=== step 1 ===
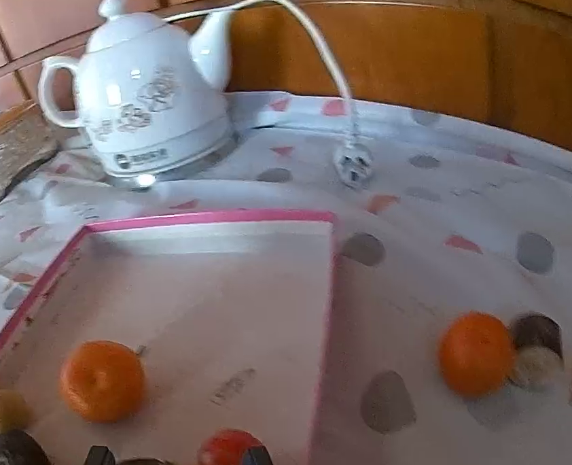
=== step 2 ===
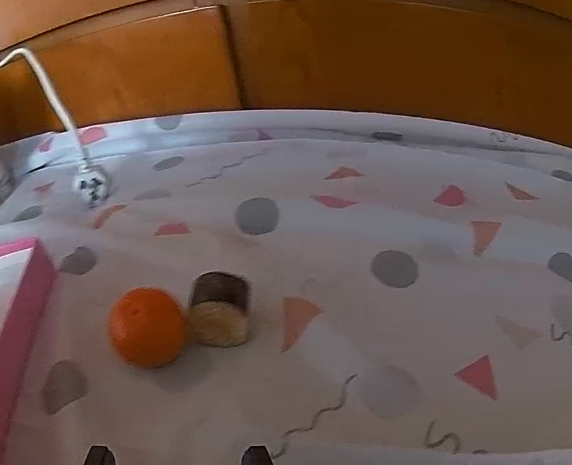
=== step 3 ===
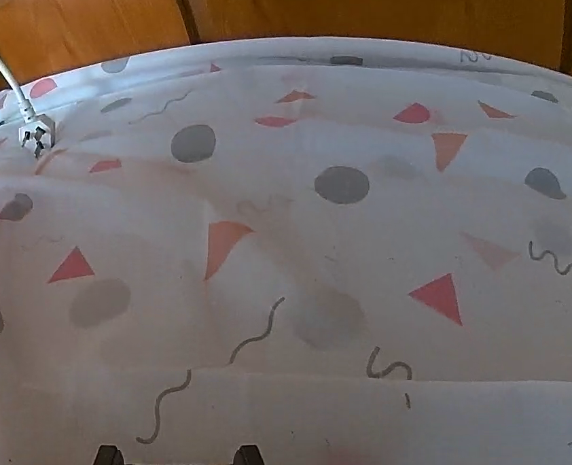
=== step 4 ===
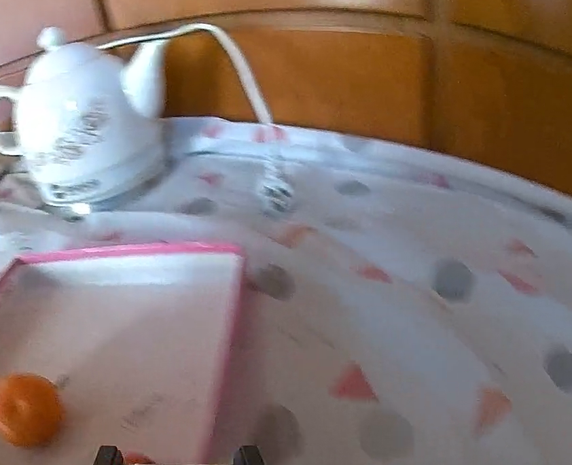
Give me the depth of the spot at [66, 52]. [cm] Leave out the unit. 34.7
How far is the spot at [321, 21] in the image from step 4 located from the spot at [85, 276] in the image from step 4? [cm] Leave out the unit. 33.2
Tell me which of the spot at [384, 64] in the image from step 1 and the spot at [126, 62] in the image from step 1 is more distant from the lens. spot at [384, 64] in the image from step 1
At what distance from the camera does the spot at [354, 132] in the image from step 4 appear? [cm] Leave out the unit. 44.3
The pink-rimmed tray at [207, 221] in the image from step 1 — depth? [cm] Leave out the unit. 27.8
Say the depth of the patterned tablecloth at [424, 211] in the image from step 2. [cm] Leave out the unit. 29.5
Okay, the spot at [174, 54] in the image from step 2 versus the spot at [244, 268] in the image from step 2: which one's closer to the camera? spot at [244, 268] in the image from step 2
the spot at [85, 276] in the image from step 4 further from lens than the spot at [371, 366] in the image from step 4 yes
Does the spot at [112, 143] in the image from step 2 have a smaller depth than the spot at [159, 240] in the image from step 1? no
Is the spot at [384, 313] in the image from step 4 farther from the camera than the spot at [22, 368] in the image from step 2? yes
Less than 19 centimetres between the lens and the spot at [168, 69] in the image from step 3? no
